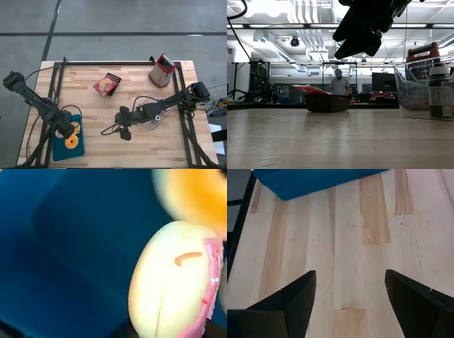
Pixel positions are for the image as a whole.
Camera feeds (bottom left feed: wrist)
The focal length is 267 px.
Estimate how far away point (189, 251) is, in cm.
8.6
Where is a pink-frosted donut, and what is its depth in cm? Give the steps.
Position in the image: (174, 306)
Edges: (129, 309), (205, 325)
Apparent size = √((205 - 129)² + (325 - 309)²) = 78 px
Physical size ≈ 2.5 cm
Distance = focal length × physical size / apparent size = 267 × 2.5 / 78 = 8.6 cm
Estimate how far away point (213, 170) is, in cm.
13.0
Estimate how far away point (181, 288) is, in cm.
8.2
